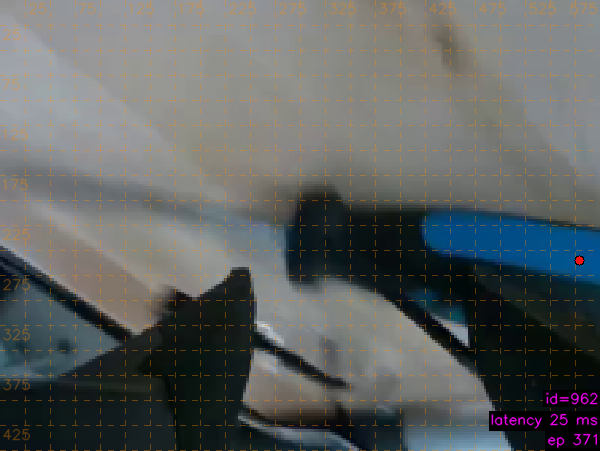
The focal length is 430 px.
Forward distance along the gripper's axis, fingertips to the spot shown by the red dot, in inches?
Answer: 0.4 inches more.
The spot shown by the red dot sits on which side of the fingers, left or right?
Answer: My answer: right.
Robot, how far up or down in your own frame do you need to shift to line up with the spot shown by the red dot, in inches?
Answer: Move 0.1 inches up.
